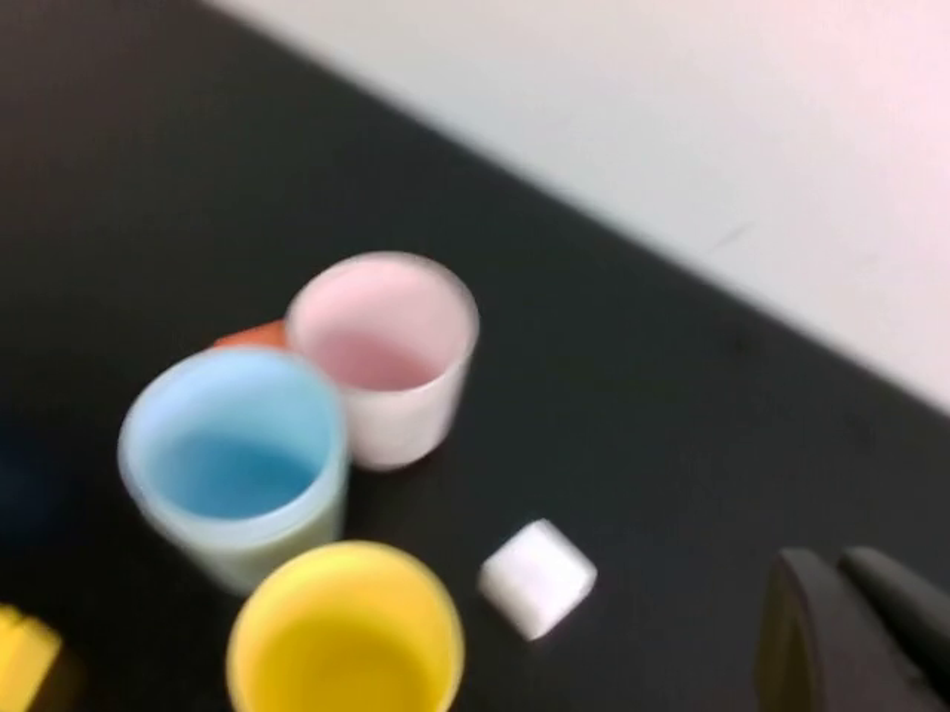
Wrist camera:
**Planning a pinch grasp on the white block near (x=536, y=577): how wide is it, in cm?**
About 4 centimetres.

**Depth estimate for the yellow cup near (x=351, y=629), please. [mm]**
About 375 millimetres.

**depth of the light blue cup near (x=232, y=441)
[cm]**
About 40 centimetres.

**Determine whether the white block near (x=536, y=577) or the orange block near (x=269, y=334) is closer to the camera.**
The white block.

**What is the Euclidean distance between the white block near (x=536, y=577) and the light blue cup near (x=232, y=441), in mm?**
About 148 millimetres.

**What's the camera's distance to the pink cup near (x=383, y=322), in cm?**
About 45 centimetres.

